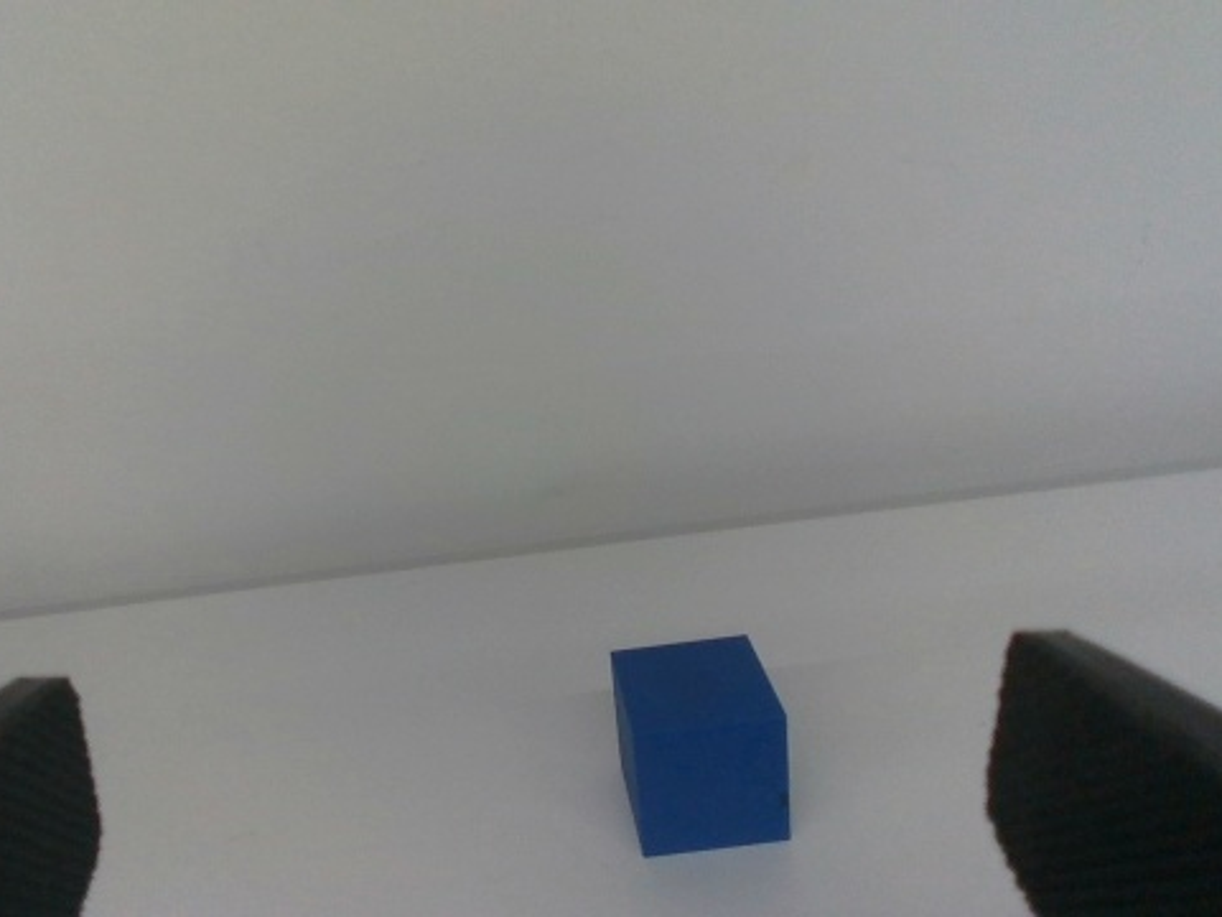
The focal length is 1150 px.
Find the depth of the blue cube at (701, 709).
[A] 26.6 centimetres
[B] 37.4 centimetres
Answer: [B]
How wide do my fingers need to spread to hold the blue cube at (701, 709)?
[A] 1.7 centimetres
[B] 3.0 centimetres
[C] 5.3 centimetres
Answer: [C]
